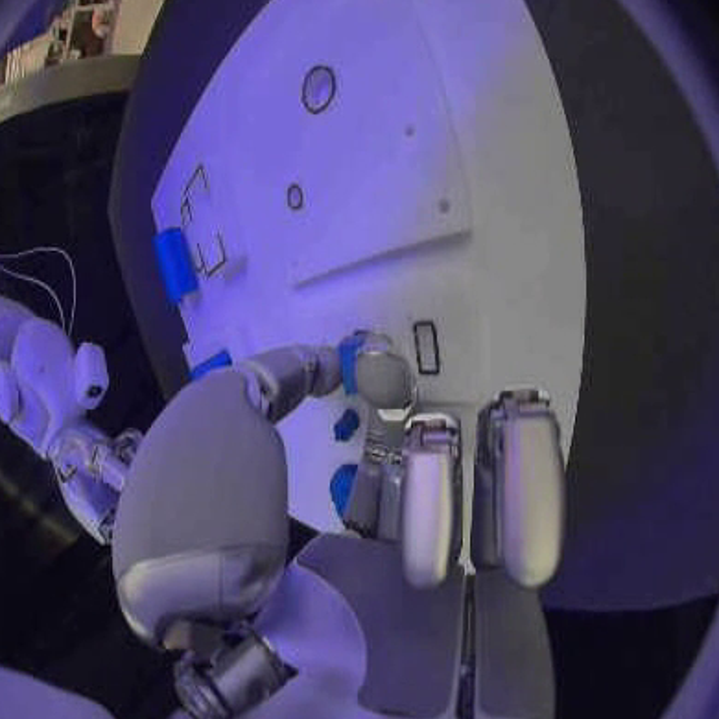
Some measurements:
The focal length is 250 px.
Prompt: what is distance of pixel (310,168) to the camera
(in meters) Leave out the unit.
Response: 0.129

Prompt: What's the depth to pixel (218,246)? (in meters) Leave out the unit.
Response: 0.170

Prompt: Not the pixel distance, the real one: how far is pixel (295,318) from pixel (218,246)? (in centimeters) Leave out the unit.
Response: 8.1

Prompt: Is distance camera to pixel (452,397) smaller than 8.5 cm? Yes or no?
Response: No.

